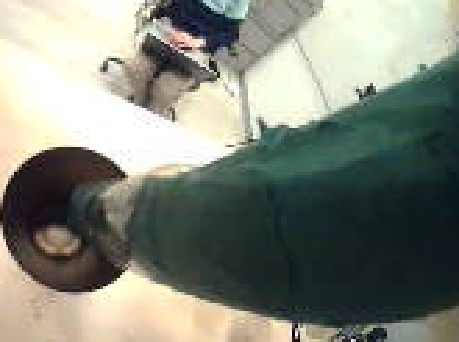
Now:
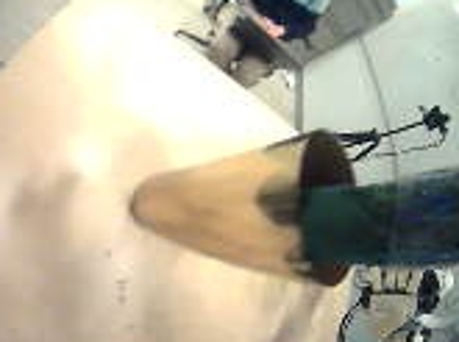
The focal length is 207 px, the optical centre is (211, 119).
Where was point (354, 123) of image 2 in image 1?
[298, 117]
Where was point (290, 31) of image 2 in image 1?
[211, 42]
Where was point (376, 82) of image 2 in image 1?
[315, 74]
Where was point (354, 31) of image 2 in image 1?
[288, 29]
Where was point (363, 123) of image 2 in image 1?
[305, 115]
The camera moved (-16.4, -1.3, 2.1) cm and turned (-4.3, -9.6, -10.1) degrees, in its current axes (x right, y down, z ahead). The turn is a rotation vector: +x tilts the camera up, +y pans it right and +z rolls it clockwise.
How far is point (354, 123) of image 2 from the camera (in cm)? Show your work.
Match in image 1: (298, 117)
Lens distortion: too large to triangulate
Depth ≈ 153.9 cm
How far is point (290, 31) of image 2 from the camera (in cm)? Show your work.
Match in image 1: (211, 42)
Lens distortion: too large to triangulate
Depth ≈ 111.3 cm
